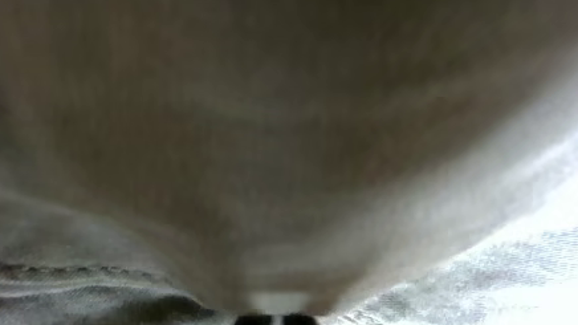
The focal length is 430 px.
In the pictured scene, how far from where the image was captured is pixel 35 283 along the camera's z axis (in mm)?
82

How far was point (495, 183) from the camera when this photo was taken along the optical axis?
82 millimetres

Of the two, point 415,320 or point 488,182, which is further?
point 415,320

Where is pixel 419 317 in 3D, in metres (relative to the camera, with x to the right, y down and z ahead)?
(0.036, 0.042, 0.118)

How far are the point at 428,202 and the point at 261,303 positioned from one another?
0.142 ft

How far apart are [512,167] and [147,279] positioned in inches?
2.98

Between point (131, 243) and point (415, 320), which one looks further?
point (415, 320)

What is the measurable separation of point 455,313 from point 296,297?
1.99 inches

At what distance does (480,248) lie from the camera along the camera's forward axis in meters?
0.097

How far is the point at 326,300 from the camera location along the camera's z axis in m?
0.099

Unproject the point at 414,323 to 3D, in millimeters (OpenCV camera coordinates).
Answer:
(35, 45, 120)

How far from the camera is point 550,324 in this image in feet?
0.433

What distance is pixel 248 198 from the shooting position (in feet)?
0.248

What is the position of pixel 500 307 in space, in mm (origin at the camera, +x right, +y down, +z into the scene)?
(58, 40, 118)

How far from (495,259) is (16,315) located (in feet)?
0.357

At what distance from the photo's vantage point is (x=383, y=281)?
3.88 inches

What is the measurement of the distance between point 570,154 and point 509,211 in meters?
0.016

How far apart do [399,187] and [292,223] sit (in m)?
0.021

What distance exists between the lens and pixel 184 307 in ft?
0.329

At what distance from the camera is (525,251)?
10.1cm

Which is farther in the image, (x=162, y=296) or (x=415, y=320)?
(x=415, y=320)
